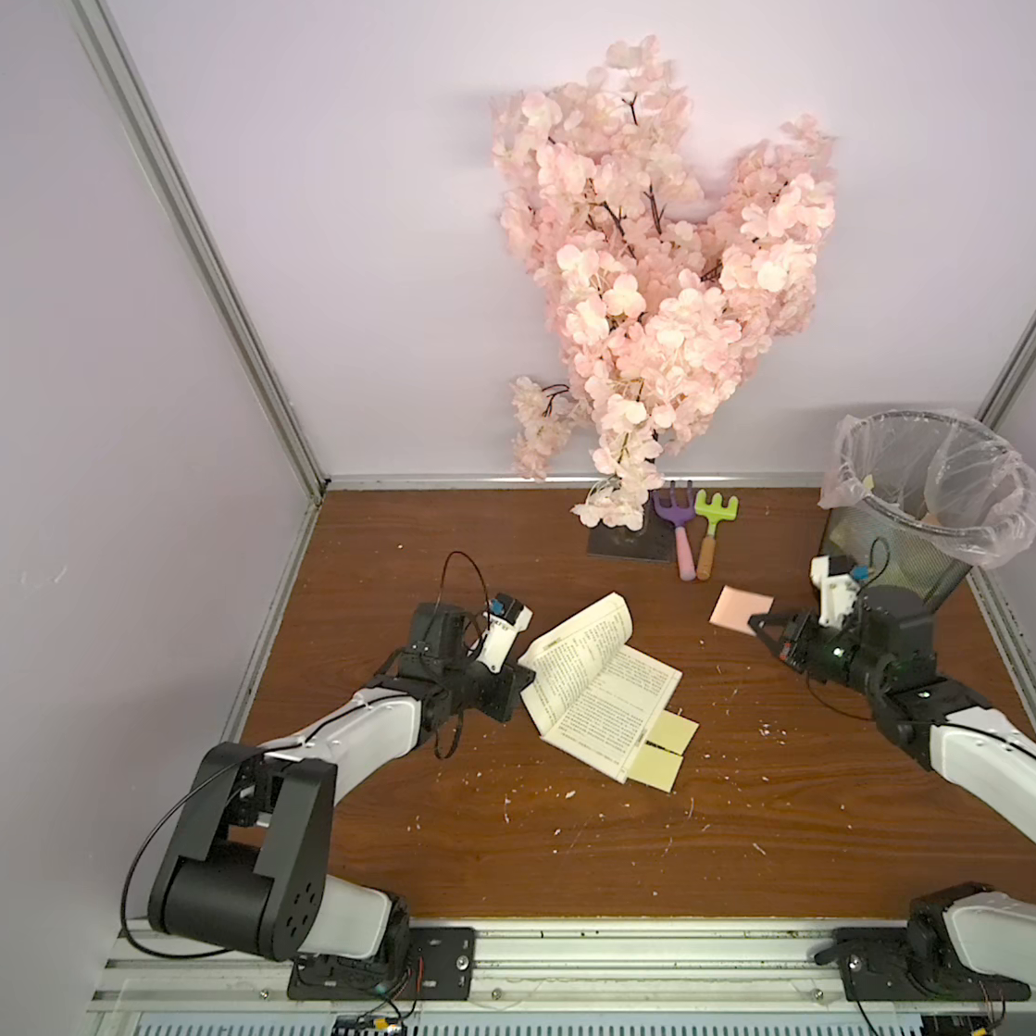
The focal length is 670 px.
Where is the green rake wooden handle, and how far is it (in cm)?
(714, 510), 117.8 cm
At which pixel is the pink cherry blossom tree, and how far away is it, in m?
(646, 310), 0.674 m
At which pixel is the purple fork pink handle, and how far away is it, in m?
(676, 513), 1.184 m
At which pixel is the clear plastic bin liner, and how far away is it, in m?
(947, 480), 0.957 m
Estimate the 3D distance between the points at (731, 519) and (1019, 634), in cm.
49.2
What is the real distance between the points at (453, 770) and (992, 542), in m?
0.74
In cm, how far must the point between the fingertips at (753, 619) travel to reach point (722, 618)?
4.7
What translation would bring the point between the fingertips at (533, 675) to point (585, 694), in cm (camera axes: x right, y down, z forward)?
7.1, 3.5, 3.6
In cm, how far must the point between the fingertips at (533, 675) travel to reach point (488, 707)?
10.3
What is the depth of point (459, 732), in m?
0.82
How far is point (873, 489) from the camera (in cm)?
104.2
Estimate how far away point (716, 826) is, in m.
0.85
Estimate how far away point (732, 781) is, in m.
0.88
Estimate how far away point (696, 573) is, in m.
1.08
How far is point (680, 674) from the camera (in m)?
0.98
